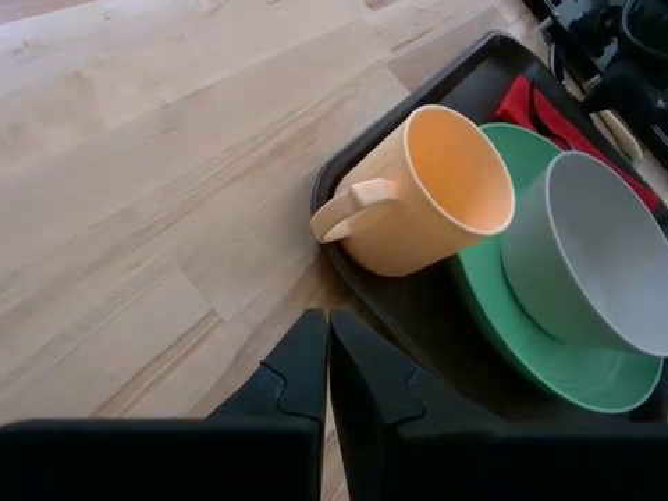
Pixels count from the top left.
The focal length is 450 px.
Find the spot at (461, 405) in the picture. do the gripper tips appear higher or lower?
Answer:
Higher.
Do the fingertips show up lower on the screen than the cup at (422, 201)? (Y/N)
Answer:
Y.
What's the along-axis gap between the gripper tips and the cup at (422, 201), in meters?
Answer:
0.147 meters.
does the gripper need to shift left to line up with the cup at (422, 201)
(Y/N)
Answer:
N.
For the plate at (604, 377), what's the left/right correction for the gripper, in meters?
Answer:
Right by 0.243 meters.
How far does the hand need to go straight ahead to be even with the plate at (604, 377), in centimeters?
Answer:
21.0 centimeters.
